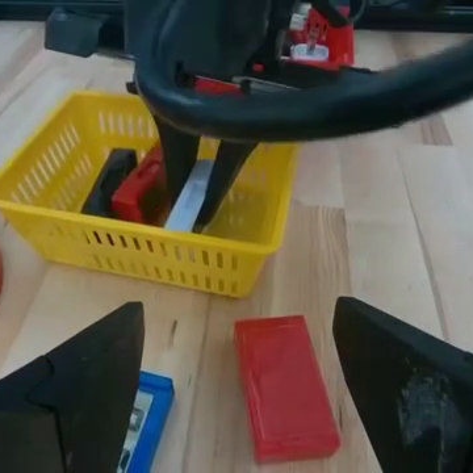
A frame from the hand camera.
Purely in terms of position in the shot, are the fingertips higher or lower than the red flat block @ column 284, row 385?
higher

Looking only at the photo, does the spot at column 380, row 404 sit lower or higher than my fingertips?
lower

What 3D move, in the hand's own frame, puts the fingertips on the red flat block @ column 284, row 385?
right: 2.4 cm, down: 6.7 cm, forward: 5.6 cm

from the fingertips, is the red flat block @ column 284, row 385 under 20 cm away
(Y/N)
Y

